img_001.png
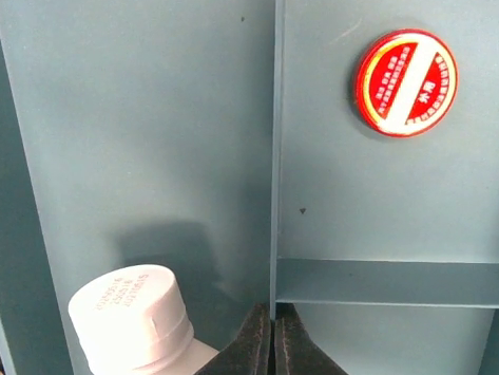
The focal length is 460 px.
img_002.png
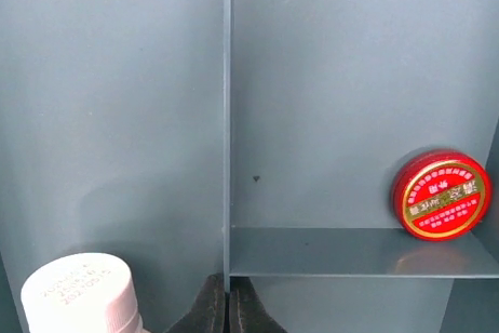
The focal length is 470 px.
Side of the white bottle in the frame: left.
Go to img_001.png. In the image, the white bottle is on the left.
